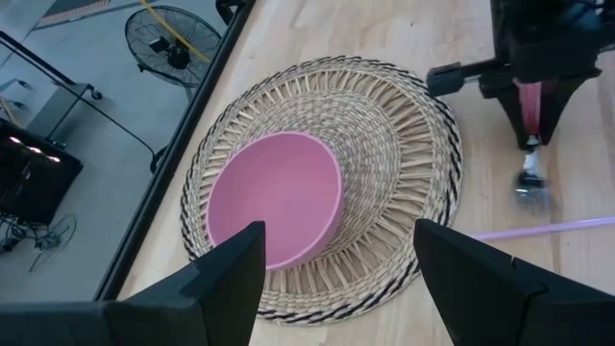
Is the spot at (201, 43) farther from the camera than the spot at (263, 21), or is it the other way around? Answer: the spot at (201, 43)
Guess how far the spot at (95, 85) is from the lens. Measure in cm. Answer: 265 cm
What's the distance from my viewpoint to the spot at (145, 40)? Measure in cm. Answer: 164 cm
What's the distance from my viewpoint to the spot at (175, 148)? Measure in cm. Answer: 50 cm
